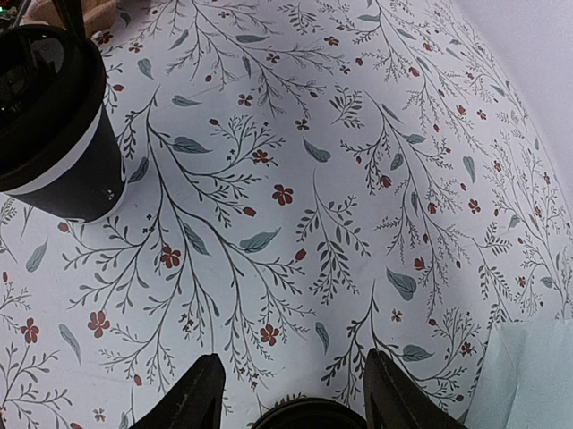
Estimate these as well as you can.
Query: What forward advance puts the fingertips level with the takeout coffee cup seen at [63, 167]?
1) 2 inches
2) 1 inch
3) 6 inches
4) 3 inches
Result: 1)
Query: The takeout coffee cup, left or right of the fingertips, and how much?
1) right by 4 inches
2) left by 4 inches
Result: 2)
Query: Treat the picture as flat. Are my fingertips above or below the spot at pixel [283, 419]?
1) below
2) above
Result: 2)
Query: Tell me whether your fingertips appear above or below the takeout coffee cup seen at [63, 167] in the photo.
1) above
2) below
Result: 2)
